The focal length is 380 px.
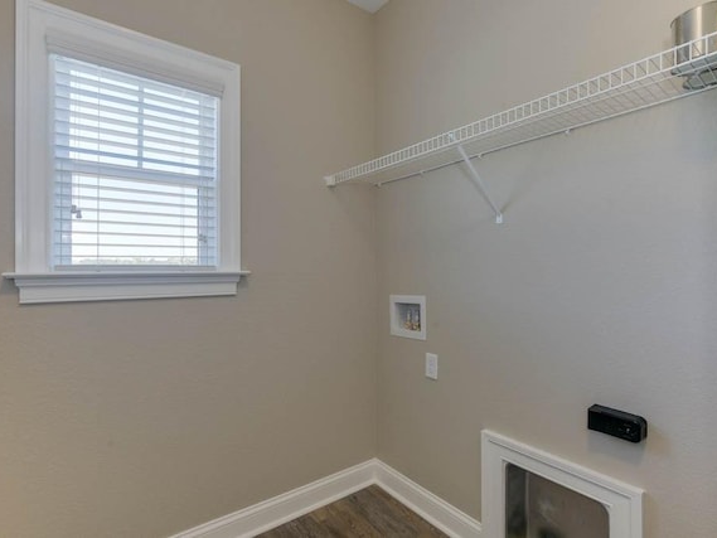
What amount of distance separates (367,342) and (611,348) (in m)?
1.29

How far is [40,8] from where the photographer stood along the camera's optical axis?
1.38 metres

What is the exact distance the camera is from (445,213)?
6.26 feet

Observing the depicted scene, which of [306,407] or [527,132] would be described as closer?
[527,132]

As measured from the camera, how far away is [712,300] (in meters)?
1.14

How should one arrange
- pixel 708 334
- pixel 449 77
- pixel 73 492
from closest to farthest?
pixel 708 334 < pixel 73 492 < pixel 449 77

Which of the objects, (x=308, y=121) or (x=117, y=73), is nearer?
(x=117, y=73)

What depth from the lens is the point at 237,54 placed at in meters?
1.84

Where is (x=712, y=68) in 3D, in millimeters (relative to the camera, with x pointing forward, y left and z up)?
(1056, -952, 539)

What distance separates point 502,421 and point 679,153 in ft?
3.85

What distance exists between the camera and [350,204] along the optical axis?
2.25m

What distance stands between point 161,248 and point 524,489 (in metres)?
1.89

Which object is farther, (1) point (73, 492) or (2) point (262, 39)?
(2) point (262, 39)

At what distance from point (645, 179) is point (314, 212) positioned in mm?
1437

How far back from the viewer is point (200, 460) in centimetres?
174

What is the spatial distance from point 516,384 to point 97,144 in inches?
77.8

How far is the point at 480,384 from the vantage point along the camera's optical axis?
5.75ft

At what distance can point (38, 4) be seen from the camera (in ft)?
4.52

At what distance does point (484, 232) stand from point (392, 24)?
4.59 ft

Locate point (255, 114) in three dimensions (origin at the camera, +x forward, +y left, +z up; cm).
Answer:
(190, 52, 77)

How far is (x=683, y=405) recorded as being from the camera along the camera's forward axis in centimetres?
119

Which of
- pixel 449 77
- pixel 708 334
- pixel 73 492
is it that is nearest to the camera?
pixel 708 334

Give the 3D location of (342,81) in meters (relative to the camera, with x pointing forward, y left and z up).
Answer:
(2.21, 0.10, 1.08)
